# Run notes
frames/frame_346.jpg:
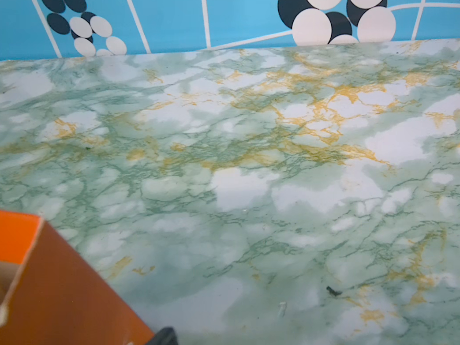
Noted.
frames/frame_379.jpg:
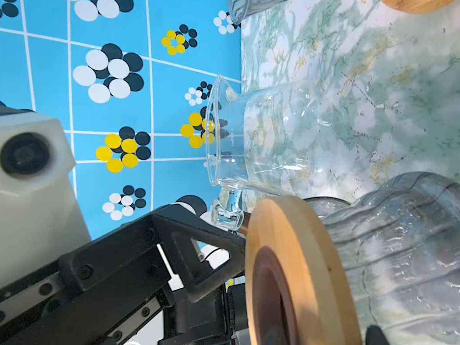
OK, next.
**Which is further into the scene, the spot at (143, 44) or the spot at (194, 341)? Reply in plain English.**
Of the spot at (143, 44) and the spot at (194, 341), the one with the larger depth is the spot at (143, 44).

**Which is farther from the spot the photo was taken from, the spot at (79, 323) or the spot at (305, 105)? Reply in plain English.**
Checking the spot at (79, 323) against the spot at (305, 105), the farther from the camera turns out to be the spot at (305, 105).

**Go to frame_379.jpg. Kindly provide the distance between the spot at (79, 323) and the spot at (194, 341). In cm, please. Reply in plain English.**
The distance from the spot at (79, 323) to the spot at (194, 341) is 25.9 centimetres.

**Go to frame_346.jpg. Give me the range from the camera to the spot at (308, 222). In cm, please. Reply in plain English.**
The camera is separated from the spot at (308, 222) by 20.3 centimetres.

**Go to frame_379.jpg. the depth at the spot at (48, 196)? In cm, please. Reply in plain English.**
From where the picture was taken, the spot at (48, 196) is about 19.8 centimetres away.

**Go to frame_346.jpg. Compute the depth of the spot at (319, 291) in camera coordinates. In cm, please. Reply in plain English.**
The spot at (319, 291) appears at a camera distance of 17.0 centimetres.

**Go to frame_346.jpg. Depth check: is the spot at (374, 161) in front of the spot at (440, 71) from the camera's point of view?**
Yes.

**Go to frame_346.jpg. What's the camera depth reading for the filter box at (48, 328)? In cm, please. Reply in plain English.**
From the lens, the filter box at (48, 328) is about 9.9 centimetres away.

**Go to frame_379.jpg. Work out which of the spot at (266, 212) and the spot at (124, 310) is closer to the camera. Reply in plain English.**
Of the two, the spot at (266, 212) and the spot at (124, 310), the one nearest the camera is the spot at (266, 212).

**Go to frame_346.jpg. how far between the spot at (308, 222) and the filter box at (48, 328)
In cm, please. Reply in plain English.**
The direct distance between the spot at (308, 222) and the filter box at (48, 328) works out to 14.6 centimetres.

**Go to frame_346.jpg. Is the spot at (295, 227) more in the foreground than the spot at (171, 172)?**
Yes.

